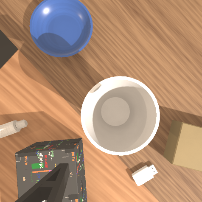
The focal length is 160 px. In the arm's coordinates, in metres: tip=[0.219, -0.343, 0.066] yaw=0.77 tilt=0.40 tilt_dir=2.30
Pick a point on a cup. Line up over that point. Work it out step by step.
Cup: at (120, 115)
Going straight down, the gripper lands at: (119, 131)
Gap right in the image ~ 0.003 m
Gap up in the image ~ 0.018 m
Image right, in the arm's axes = (cos(yaw), sin(yaw)) = (cos(0.77), sin(0.77)) = (0.718, 0.696)
Image up, in the arm's axes = (-sin(yaw), cos(yaw)) = (-0.696, 0.718)
Move = gap right * image right + gap up * image up = 0.003 * (0.718, 0.696) + 0.018 * (-0.696, 0.718) = (-0.010, 0.015) m
Target = tip + move = (0.219, -0.343) + (-0.010, 0.015) = (0.209, -0.328) m
Distance to move = sqrt((-0.010)**2 + 0.015**2) = 0.018 m
Lined up already (within 0.02 m)? 0.018 < 0.02, so yes
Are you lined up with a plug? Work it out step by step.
Plug: at (144, 174)
Going straight down, the gripper lands at: (119, 131)
Gap right in the image ~ 0.039 m
Gap up in the image ~ -0.069 m
Image right, in the arm's axes = (cos(yaw), sin(yaw)) = (cos(0.77), sin(0.77)) = (0.718, 0.696)
Image up, in the arm's axes = (-sin(yaw), cos(yaw)) = (-0.696, 0.718)
Move = gap right * image right + gap up * image up = 0.039 * (0.718, 0.696) + (-0.069) * (-0.696, 0.718) = (0.076, -0.022) m
Target = tip + move = (0.219, -0.343) + (0.076, -0.022) = (0.295, -0.365) m
Distance to move = sqrt(0.076**2 + (-0.022)**2) = 0.079 m
Lined up (within 0.02 m)? 0.079 >= 0.02, so no
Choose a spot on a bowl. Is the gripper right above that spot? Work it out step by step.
Bowl: at (61, 27)
Going straight down, the gripper lands at: (119, 131)
Gap right in the image ~ -0.087 m
Gap up in the image ~ 0.153 m
Image right, in the arm's axes = (cos(yaw), sin(yaw)) = (cos(0.77), sin(0.77)) = (0.718, 0.696)
Image up, in the arm's axes = (-sin(yaw), cos(yaw)) = (-0.696, 0.718)
Move = gap right * image right + gap up * image up = -0.087 * (0.718, 0.696) + 0.153 * (-0.696, 0.718) = (-0.169, 0.049) m
Target = tip + move = (0.219, -0.343) + (-0.169, 0.049) = (0.050, -0.294) m
Distance to move = sqrt((-0.169)**2 + 0.049**2) = 0.176 m
Lined up (within 0.02 m)? 0.176 >= 0.02, so no
